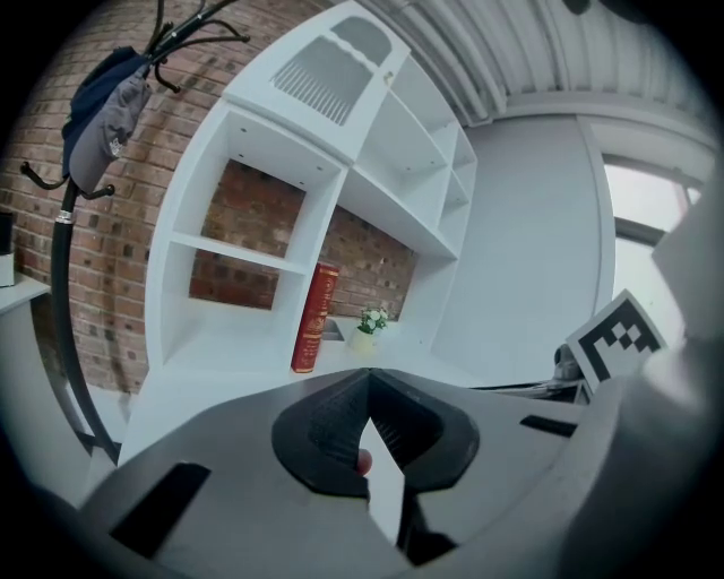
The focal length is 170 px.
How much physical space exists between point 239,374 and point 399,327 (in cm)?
82.0

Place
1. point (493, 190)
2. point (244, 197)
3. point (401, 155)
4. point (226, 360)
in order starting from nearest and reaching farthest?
point (226, 360) → point (244, 197) → point (401, 155) → point (493, 190)

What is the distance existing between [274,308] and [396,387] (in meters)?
0.505

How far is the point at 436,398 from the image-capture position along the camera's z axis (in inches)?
2.60

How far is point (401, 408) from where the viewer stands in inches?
2.94

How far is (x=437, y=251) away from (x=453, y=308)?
29.6 cm

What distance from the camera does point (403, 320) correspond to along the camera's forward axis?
95.5cm

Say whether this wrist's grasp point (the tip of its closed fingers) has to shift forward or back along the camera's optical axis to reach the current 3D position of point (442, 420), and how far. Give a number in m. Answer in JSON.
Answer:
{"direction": "back", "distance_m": 0.058}

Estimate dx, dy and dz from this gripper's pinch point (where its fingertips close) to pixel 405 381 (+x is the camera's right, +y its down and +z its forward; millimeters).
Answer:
(15, -1, -24)

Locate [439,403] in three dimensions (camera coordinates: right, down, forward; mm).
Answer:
(33, 51, 63)

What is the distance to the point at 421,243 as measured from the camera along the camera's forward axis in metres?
0.749

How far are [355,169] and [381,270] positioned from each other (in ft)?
1.935

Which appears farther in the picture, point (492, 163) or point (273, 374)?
point (492, 163)

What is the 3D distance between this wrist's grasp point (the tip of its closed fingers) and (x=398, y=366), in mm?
535

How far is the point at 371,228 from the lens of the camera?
785 millimetres

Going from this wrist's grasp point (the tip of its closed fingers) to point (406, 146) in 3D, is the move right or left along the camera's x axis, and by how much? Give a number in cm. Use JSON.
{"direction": "right", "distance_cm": 15.7}

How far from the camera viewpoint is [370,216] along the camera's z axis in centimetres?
61.7

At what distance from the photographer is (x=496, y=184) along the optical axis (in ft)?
2.424

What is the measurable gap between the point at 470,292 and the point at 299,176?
2.799ft

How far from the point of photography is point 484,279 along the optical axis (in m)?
0.728

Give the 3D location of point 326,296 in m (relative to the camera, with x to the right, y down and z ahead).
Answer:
(-0.086, 0.021, 0.379)

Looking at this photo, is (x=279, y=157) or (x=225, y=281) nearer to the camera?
(x=279, y=157)

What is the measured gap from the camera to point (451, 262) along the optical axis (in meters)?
0.800

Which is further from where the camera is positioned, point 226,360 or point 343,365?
point 343,365

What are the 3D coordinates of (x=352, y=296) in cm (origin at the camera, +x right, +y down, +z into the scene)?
(-5.8, 4.5, 81.1)

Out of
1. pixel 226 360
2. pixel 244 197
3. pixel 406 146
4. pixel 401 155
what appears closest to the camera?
pixel 226 360

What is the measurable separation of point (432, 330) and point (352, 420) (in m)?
0.825
